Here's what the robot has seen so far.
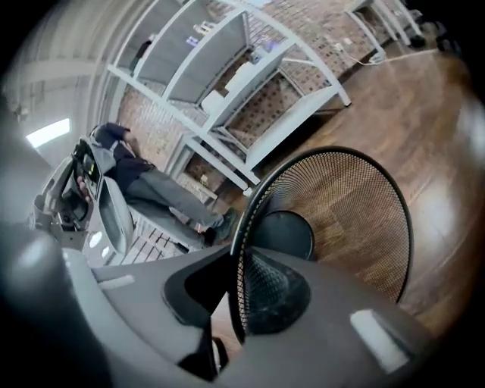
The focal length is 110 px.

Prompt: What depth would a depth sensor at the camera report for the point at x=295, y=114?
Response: 68.0 centimetres

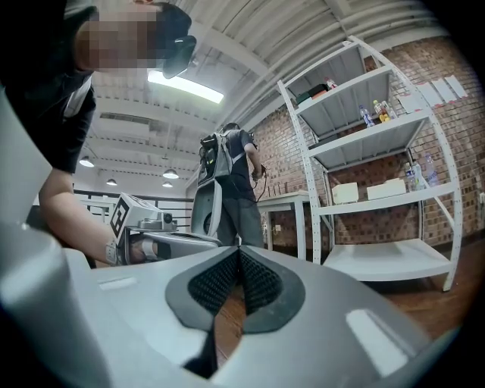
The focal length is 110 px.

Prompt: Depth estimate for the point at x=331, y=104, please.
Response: 67.1 centimetres

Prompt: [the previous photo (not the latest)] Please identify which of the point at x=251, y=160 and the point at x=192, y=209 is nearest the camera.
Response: the point at x=192, y=209

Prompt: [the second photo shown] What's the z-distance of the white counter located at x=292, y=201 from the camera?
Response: 89.0 centimetres

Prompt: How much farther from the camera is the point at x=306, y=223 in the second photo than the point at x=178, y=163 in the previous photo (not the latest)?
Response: 28.0 centimetres

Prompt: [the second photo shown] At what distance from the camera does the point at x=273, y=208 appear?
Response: 109.0 centimetres

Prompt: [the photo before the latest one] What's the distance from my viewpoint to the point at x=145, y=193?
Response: 60.9 centimetres

